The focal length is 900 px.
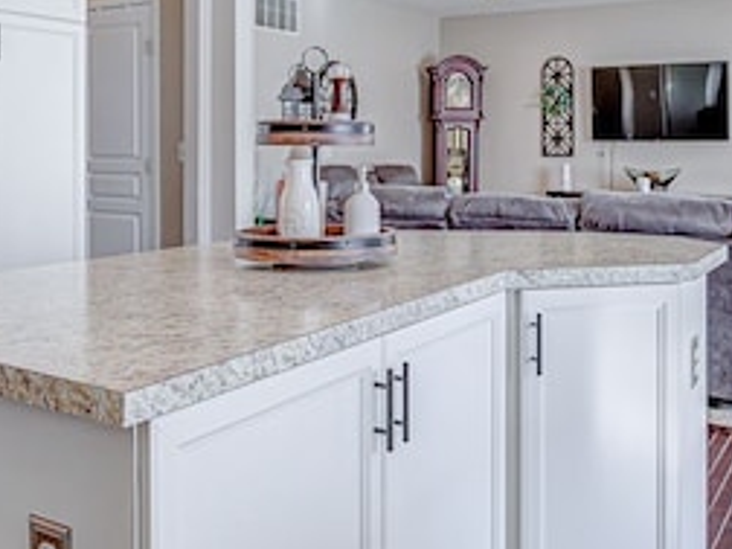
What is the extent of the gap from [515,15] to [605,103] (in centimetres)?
142

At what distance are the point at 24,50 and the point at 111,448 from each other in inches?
102

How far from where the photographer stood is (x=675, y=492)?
7.50ft

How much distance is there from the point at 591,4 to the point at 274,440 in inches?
339

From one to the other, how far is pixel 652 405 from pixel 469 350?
0.57 m

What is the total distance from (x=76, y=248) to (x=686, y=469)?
2.43 m

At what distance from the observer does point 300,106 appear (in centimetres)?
732

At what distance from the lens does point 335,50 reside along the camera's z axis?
814 cm

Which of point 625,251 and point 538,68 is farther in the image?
point 538,68

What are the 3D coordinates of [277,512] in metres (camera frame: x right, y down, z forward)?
(-0.13, 0.35, 1.41)

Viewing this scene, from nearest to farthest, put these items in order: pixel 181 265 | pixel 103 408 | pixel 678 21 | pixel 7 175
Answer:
pixel 103 408 → pixel 181 265 → pixel 7 175 → pixel 678 21

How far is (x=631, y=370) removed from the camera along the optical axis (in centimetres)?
218

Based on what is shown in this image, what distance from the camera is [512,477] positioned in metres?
2.13

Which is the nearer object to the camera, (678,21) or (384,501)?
(384,501)

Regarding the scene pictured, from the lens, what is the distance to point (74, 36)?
3495 millimetres

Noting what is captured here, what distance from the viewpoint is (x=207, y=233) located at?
16.5 ft

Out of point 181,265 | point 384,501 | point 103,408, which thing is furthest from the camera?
point 181,265

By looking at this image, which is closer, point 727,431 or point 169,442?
point 169,442

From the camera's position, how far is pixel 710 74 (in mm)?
8547

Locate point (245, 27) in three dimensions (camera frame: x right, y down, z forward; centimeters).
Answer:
(-67, -137, 482)

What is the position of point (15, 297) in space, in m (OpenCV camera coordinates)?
(-0.65, 0.04, 1.68)

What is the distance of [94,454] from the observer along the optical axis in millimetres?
1164

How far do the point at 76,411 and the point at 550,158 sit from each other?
353 inches
